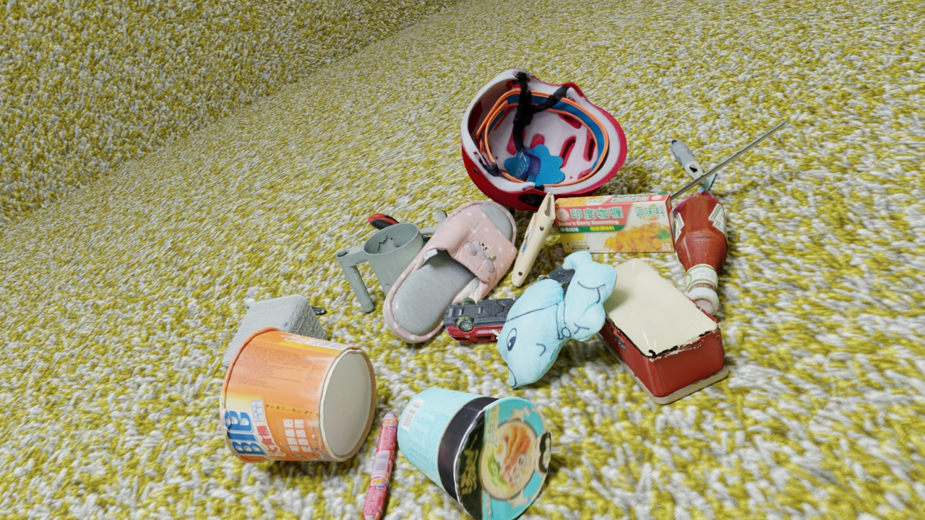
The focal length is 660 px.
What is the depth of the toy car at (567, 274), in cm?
85.1
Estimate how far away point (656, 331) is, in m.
0.66
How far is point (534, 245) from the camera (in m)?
0.89
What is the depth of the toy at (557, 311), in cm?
72.5
